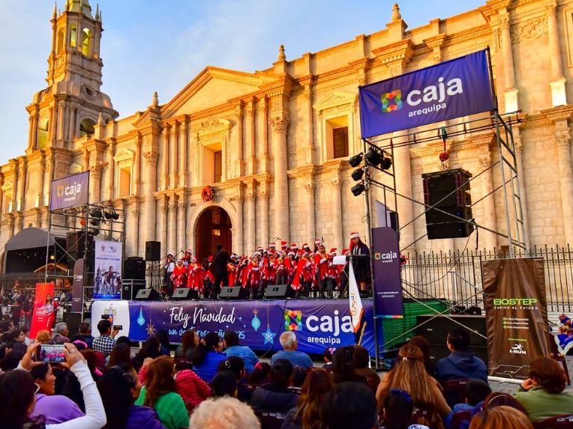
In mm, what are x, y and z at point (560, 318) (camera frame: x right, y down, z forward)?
(6136, 2385, 12702)

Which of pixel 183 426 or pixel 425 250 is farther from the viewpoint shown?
pixel 425 250

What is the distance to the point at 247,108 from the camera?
22.9 meters

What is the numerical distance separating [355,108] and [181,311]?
11.5 meters

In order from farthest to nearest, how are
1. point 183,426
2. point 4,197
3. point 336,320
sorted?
point 4,197 > point 336,320 > point 183,426

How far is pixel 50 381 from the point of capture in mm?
3444

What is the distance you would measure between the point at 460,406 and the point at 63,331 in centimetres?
1243

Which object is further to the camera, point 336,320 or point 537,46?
point 537,46

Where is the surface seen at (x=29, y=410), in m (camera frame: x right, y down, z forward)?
(-1.24, 0.95, 2.37)

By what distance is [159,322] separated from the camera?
1367 centimetres

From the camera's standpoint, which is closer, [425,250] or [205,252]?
[425,250]

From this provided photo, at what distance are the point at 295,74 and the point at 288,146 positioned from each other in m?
3.18

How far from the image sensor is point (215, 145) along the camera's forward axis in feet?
79.4

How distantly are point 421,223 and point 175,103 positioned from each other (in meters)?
13.4

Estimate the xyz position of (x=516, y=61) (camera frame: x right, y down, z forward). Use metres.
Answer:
(7.28, -4.94, 17.98)

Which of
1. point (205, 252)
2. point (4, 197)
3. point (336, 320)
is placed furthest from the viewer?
point (4, 197)

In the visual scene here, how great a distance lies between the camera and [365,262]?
1279 centimetres

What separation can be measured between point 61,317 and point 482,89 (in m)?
15.7

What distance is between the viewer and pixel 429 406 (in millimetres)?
3938

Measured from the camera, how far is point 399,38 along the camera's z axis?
67.0ft

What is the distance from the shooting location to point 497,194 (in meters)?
17.4

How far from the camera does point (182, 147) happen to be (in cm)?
2461

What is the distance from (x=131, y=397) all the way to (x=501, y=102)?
17.1 meters
